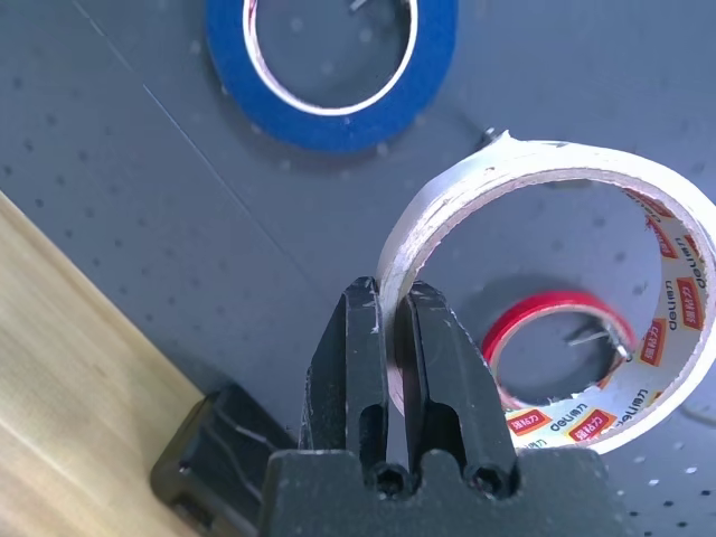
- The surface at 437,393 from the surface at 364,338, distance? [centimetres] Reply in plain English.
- Somewhere around 2.0 cm.
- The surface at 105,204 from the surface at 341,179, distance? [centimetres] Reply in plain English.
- Somewhere around 14.6 cm.
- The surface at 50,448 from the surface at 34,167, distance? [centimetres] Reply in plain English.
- Somewhere around 16.2 cm.
